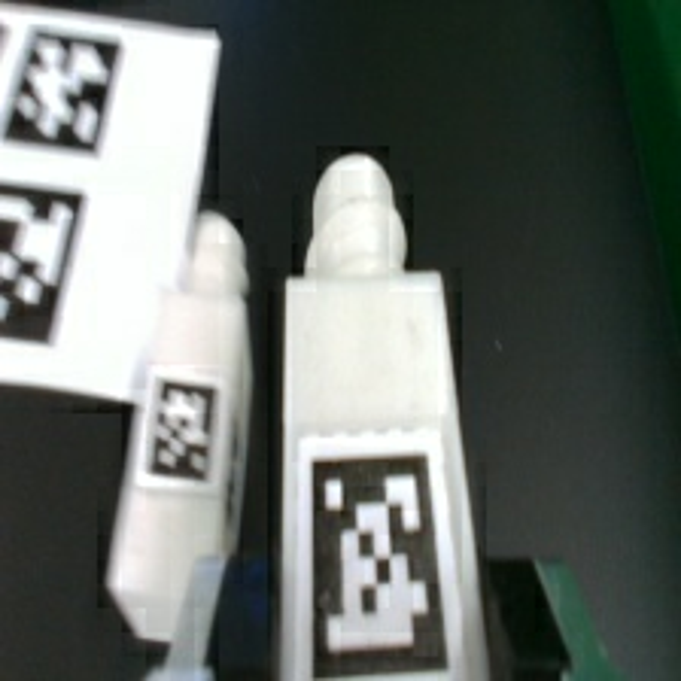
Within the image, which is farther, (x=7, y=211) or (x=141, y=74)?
(x=141, y=74)

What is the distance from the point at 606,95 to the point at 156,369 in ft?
0.763

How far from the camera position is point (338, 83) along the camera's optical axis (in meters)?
0.243

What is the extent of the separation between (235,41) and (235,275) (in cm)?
9.9

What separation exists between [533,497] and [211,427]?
0.392 ft

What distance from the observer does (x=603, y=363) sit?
0.667 ft

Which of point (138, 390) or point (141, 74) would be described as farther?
point (141, 74)

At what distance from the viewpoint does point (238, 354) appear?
163 mm

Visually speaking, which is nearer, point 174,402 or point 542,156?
point 174,402

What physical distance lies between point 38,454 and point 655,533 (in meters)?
0.228

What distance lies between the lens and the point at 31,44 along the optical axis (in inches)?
9.34

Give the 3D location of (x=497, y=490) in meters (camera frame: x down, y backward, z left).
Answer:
(0.033, -0.183, -0.058)

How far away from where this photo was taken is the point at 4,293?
192 millimetres

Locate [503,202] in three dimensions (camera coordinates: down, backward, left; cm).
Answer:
(-3.5, -22.6, -7.4)

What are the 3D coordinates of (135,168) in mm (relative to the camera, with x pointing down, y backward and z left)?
(-42, -217, 95)

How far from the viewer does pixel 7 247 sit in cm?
19.9

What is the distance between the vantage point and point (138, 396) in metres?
0.181

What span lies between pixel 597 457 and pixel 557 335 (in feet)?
0.106

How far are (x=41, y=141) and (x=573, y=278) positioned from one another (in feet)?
0.794

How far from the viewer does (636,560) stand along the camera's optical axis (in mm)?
177

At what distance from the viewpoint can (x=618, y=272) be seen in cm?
21.8

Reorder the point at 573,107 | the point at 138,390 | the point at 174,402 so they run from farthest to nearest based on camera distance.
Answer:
the point at 573,107, the point at 138,390, the point at 174,402

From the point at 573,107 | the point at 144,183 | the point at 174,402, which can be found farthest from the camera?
the point at 573,107
